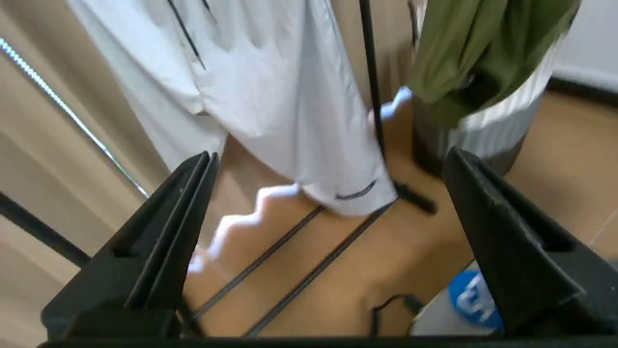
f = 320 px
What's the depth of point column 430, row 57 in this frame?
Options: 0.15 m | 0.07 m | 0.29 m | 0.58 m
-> 0.58 m
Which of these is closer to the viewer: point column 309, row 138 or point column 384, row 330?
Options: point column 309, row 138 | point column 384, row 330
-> point column 309, row 138
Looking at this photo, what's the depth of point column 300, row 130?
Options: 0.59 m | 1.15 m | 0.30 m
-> 0.59 m
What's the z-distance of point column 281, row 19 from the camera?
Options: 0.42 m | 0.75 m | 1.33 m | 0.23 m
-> 0.42 m
